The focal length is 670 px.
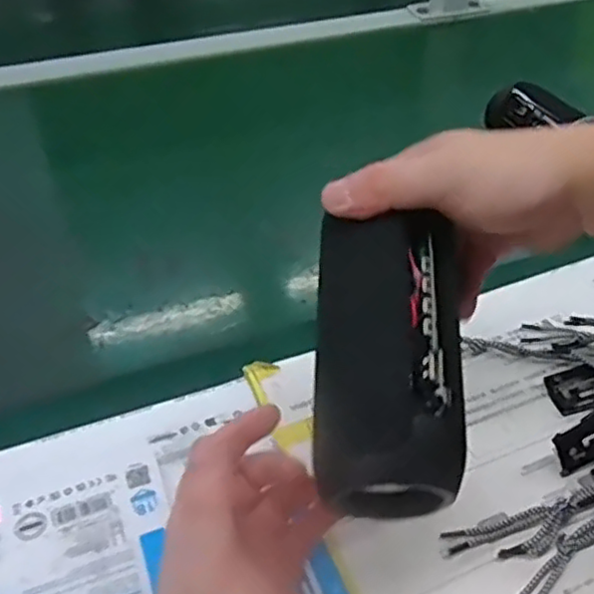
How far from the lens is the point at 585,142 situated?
284mm

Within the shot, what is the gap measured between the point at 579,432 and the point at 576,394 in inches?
1.94

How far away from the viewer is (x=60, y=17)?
1.365 metres

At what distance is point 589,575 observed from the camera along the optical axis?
0.346m

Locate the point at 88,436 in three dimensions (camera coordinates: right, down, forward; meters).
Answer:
(-0.132, 0.090, 0.435)

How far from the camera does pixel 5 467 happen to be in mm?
420

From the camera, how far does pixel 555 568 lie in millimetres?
346

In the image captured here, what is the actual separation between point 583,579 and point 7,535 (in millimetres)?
321

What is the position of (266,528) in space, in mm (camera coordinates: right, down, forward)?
(-14, 117, 332)

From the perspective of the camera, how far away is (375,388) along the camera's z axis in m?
0.303

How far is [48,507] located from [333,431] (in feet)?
0.656

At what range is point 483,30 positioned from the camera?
0.982m

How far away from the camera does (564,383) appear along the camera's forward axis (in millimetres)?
439

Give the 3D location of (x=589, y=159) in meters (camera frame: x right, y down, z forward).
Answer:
(0.125, -0.057, 0.282)

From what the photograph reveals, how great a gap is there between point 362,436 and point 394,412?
0.018m

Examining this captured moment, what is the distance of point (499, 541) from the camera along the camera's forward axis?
35.8cm
